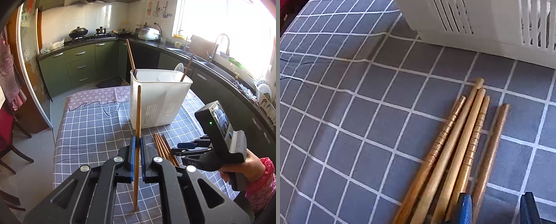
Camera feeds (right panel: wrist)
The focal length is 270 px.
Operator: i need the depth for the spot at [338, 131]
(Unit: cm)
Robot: Roughly 18.8 cm.
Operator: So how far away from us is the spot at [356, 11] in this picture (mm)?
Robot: Roughly 254 mm.
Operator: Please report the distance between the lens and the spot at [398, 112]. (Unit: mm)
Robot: Roughly 173 mm.
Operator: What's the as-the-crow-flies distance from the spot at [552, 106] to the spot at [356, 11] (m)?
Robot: Roughly 0.210 m.
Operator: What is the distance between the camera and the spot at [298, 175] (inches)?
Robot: Roughly 7.4 in.
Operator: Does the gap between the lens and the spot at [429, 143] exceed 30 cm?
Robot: No.
